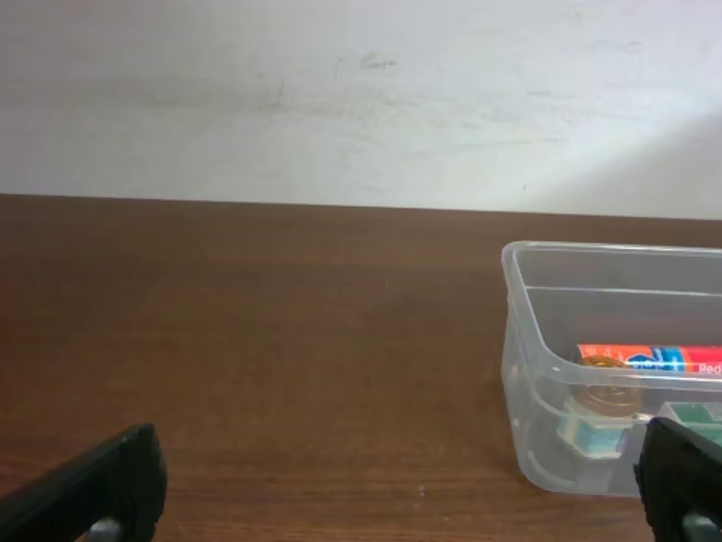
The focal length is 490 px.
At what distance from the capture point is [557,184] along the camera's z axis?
0.59m

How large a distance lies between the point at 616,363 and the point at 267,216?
427 millimetres

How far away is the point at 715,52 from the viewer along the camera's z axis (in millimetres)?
498

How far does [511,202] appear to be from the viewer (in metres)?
0.61

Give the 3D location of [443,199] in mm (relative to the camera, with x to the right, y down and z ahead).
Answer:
(105, -90, 616)

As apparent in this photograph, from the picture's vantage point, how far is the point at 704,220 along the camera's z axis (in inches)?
22.90

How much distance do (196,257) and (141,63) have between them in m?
0.24

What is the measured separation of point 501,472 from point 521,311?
0.10m

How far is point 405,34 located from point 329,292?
0.29m

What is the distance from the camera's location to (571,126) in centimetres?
55.4

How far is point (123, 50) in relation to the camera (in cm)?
57.4

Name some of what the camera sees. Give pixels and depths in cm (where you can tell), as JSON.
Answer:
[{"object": "orange tube", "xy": [678, 363]}, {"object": "container", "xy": [536, 409], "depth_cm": 24.3}, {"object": "pale wall", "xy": [405, 90], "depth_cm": 55.7}]

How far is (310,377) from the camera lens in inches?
14.09

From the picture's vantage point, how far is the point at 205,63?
56.9 centimetres

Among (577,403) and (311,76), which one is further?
(311,76)

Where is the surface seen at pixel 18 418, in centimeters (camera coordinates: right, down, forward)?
(-21.8, 9.4, 33.4)

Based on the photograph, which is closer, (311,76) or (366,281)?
(366,281)

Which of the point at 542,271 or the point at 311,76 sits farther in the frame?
the point at 311,76
